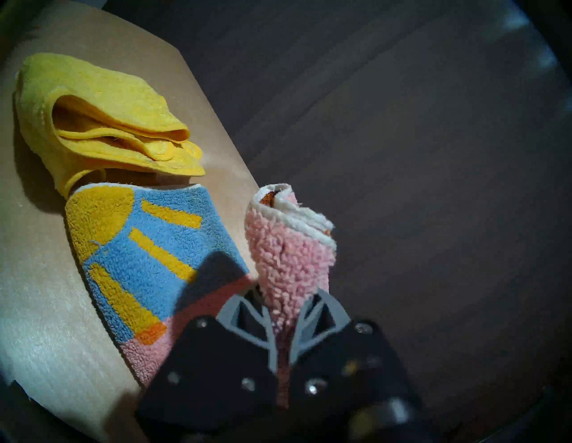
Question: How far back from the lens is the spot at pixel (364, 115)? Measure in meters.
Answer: 0.843

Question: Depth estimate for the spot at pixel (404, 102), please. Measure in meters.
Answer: 0.774

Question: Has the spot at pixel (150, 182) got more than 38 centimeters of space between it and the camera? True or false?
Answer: False.

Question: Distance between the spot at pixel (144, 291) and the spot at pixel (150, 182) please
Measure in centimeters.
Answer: 11.0

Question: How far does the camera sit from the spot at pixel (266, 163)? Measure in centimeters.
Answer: 103.9

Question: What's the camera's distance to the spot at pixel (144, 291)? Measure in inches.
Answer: 5.4

